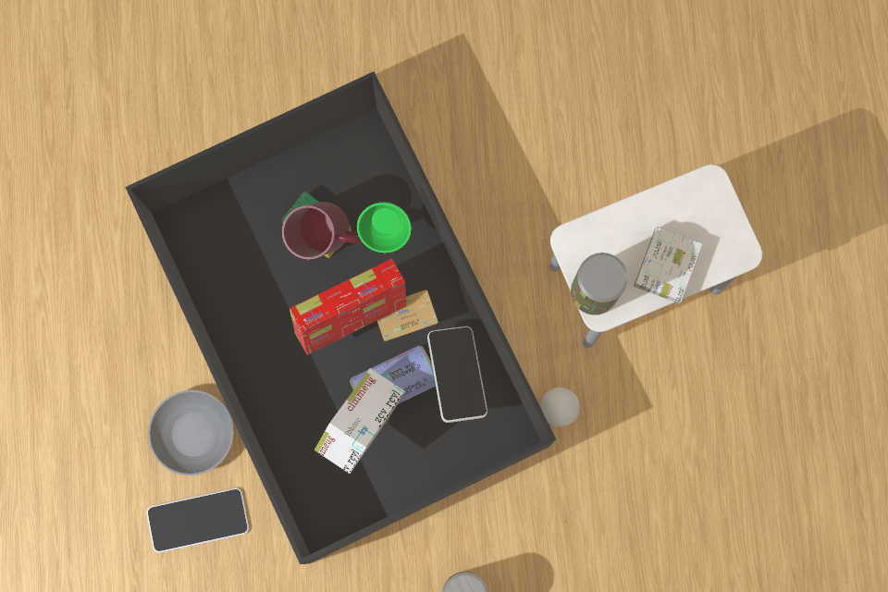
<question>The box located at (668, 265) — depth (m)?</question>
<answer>The box located at (668, 265) lies at roughly 2.18 metres from the camera.</answer>
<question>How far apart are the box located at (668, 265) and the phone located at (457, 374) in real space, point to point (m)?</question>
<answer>The Euclidean distance from the box located at (668, 265) to the phone located at (457, 374) measures 0.38 metres.</answer>
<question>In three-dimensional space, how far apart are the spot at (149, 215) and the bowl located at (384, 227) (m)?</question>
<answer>The distance of the spot at (149, 215) from the bowl located at (384, 227) is about 0.36 metres.</answer>
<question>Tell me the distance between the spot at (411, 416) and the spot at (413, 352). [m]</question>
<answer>A straight line from the spot at (411, 416) to the spot at (413, 352) would be 0.11 metres long.</answer>
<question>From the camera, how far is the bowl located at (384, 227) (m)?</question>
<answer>From the viewpoint of this photo, the bowl located at (384, 227) is 2.35 metres away.</answer>
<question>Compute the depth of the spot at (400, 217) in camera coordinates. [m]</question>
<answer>From the lens, the spot at (400, 217) is about 2.34 metres away.</answer>
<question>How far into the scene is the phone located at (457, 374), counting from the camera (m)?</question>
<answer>In camera coordinates, the phone located at (457, 374) has a depth of 2.36 metres.</answer>
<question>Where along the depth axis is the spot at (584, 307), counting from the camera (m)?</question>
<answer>The spot at (584, 307) has a depth from the camera of 2.15 metres.</answer>
